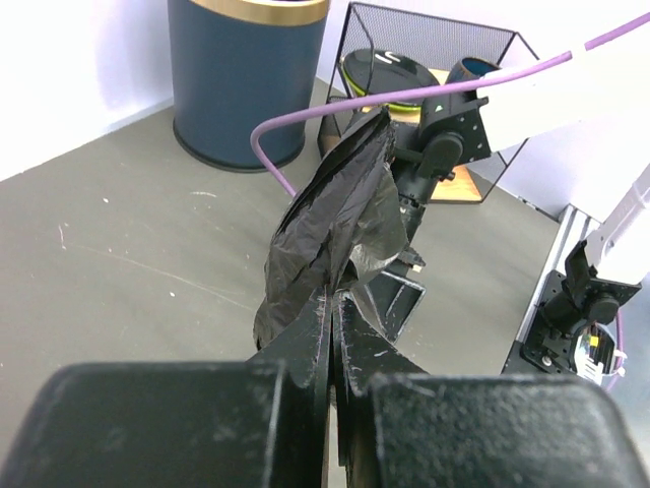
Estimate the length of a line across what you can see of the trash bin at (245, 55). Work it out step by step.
Actual span ≈ 20.8 cm
Edges: (174, 85), (312, 85)
Apparent span = 312 − 174 = 138 px
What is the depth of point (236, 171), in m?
0.657
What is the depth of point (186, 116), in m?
0.617
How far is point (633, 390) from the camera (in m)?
0.564
